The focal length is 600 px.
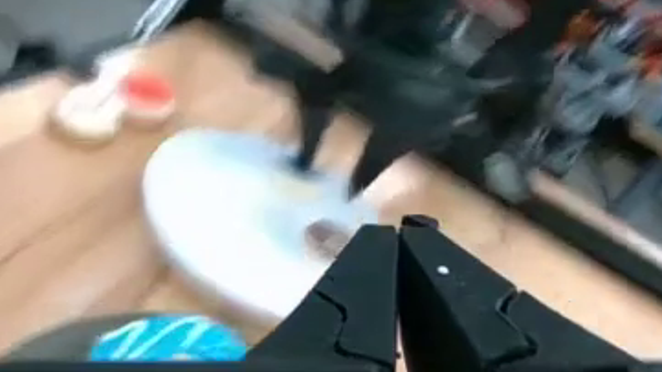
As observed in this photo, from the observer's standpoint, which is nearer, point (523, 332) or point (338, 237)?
point (523, 332)

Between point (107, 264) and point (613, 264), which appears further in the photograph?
point (613, 264)

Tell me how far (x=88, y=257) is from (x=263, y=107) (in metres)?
0.295

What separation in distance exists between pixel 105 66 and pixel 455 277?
0.497 meters

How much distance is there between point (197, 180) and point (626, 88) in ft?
6.631

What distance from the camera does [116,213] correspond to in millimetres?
378

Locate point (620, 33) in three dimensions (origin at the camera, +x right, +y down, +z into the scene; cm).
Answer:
(99.3, -52.1, 197.8)

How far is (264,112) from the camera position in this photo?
23.30 inches

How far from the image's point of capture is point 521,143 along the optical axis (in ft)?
2.123

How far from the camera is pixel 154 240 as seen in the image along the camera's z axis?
1.232 ft

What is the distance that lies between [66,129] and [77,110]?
0.017 metres

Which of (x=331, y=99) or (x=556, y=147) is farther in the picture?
(x=556, y=147)

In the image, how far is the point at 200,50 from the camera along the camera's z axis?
631 mm

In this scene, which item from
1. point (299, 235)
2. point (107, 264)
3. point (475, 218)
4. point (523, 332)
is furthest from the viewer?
point (475, 218)

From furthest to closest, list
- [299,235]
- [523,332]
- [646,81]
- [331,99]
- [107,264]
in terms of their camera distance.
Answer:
[646,81] > [299,235] > [331,99] > [107,264] > [523,332]

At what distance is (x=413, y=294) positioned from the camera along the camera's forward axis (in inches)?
3.31

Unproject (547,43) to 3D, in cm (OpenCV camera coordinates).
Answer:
(21.3, -14.1, 57.2)

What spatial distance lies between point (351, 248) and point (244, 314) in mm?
284

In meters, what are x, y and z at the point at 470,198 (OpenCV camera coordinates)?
(0.156, 0.014, 0.666)

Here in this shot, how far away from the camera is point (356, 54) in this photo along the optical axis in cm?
36.8

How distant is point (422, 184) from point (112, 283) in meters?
0.377

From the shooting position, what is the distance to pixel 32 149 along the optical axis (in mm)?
388

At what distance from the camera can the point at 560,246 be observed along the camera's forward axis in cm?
67.4
